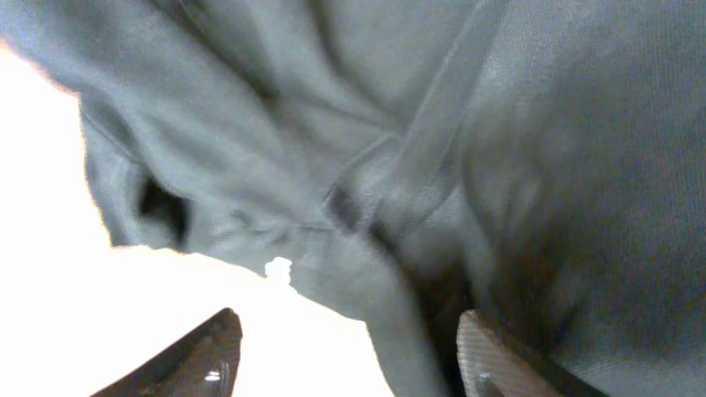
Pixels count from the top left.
distance camera the cloth seen at <248, 139> 154 millimeters
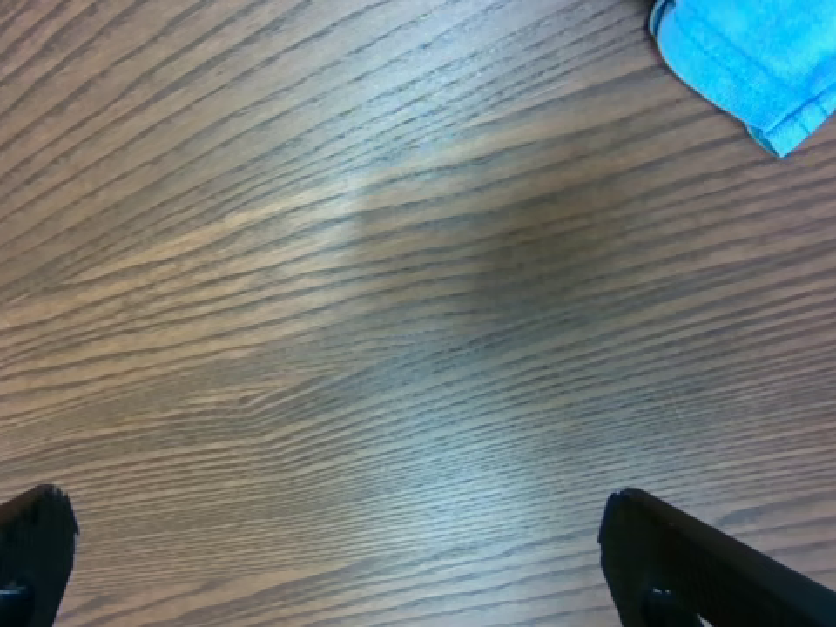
distance camera the cloth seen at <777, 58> 161 millimeters
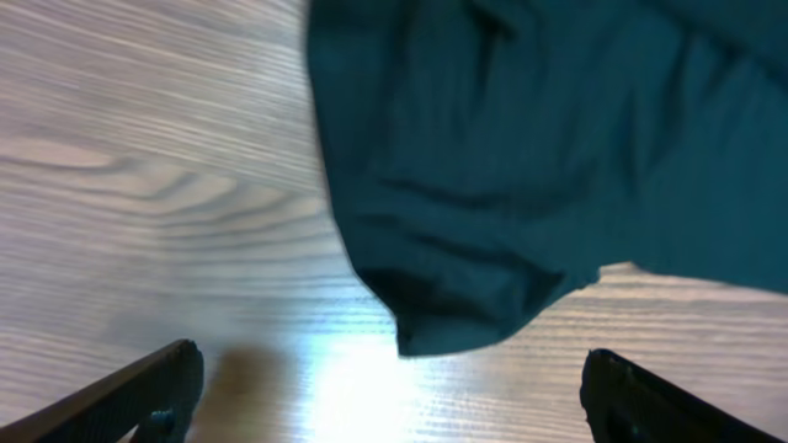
distance camera the cloth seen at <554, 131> 254 millimeters
